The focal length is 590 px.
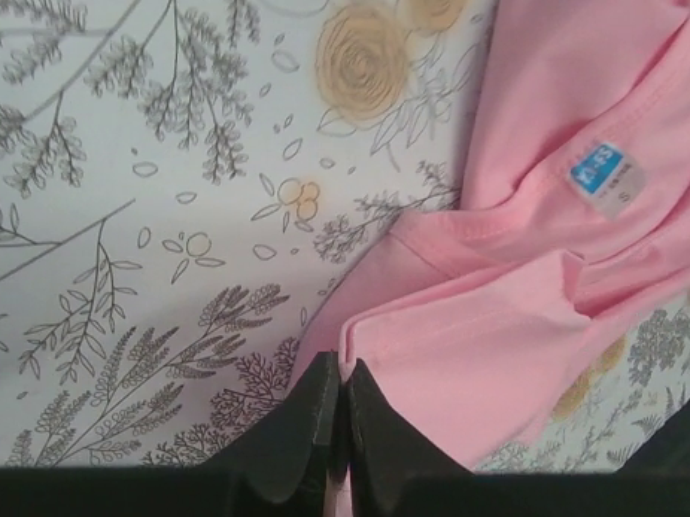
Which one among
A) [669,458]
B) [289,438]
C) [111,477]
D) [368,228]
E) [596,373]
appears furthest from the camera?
[669,458]

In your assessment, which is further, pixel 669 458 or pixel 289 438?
pixel 669 458

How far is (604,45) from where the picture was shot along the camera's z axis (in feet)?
0.752

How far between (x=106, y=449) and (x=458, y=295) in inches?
5.18

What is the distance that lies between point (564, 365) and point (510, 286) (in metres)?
0.067

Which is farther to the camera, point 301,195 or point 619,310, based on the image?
point 619,310

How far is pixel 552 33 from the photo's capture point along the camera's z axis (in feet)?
0.726

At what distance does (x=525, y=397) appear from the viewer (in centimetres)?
25.6

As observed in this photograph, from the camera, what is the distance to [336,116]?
20.7cm

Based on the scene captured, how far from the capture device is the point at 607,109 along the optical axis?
0.812 feet

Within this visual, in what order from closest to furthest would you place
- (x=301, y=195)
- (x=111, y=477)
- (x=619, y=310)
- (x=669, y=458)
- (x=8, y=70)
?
(x=111, y=477), (x=8, y=70), (x=301, y=195), (x=619, y=310), (x=669, y=458)

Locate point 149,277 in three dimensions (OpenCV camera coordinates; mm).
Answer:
(-61, 6, 183)

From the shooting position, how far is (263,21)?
0.602 ft

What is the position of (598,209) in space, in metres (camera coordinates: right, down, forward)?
(0.109, -0.021, 0.252)

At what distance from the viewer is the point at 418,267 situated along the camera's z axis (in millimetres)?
232

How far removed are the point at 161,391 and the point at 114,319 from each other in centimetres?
3.2

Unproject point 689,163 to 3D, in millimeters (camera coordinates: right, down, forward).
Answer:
(155, -43, 264)

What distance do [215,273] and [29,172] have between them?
63 mm

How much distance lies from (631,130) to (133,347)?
21.6 cm

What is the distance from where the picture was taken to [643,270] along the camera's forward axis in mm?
298

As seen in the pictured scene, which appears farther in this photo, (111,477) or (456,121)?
(456,121)

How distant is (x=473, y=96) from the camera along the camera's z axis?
24.0 cm

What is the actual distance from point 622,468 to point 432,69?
34.4cm
